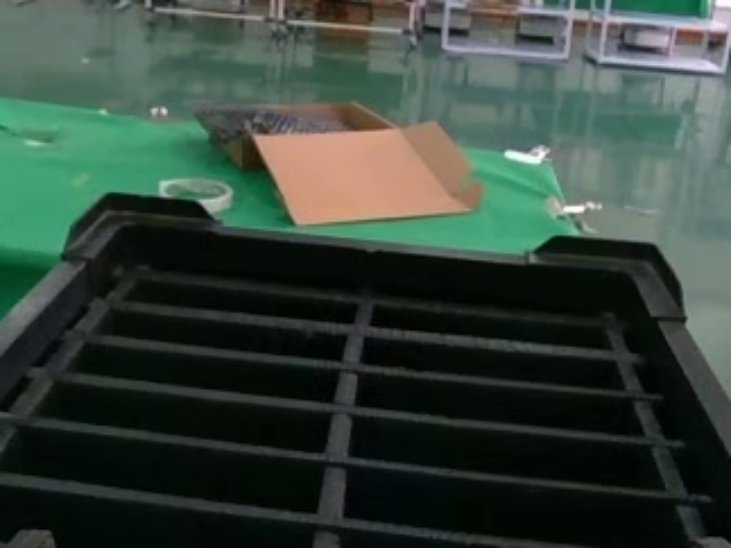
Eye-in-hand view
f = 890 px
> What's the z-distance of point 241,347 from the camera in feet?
1.6 feet
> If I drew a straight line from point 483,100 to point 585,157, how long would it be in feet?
3.2 feet
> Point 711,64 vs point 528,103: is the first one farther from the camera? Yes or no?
Yes
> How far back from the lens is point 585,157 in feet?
13.9 feet
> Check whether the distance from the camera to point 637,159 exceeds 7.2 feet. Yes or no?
Yes
